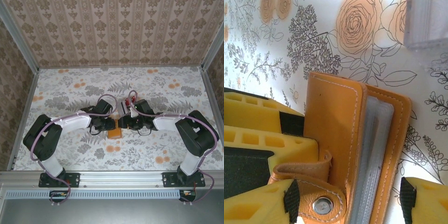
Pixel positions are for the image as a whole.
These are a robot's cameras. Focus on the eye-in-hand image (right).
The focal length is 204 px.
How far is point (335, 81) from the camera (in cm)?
10.6
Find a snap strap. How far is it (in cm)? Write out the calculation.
Location: (320, 203)
Edge pixels: (297, 162), (317, 221)
Size in the image = √((317 − 297)² + (221 − 162)²) = 62 px
Real size ≈ 2.9 cm
Distance = focal length × real size / size in the image = 204 × 2.9 / 62 = 9.5 cm
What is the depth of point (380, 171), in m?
0.108
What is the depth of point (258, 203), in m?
0.069
